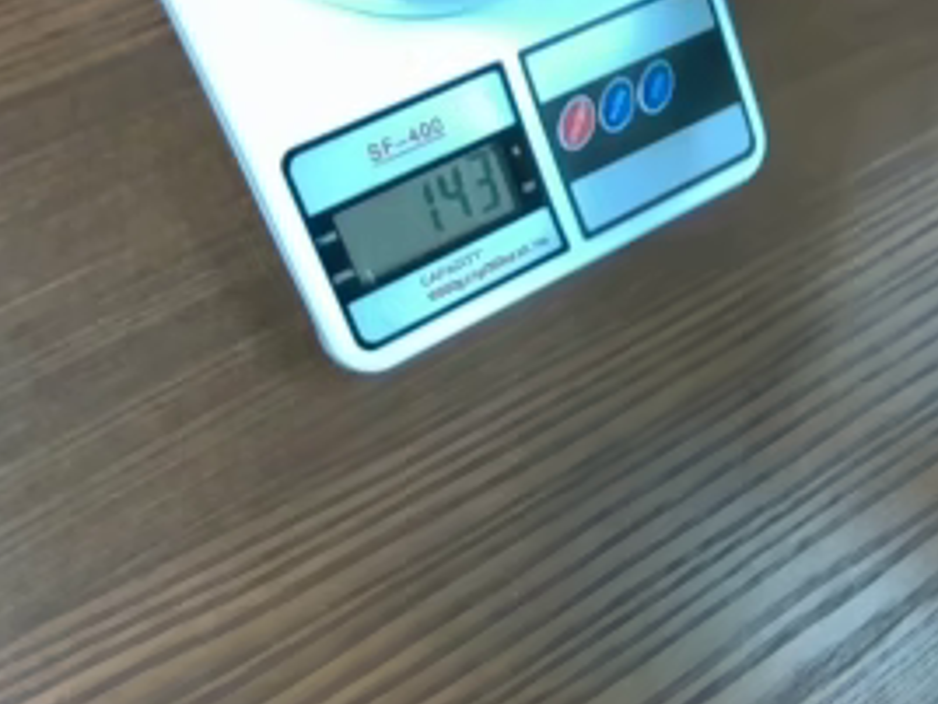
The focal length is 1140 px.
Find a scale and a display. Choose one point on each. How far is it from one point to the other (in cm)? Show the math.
Scale: at (474, 134), depth ≈ 30.1 cm
Display: at (453, 201), depth ≈ 30.1 cm
Difference in the image plane ≈ 1.9 cm
Depth difference = 30.1 − 30.1 = 0.0 cm
Straight-line distance = √(difference in the image plane² + depth difference²) = √(1.9² + 0.0²) = 1.9 cm
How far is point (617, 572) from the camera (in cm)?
34.1
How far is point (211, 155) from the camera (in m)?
0.292
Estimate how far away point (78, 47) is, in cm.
27.9
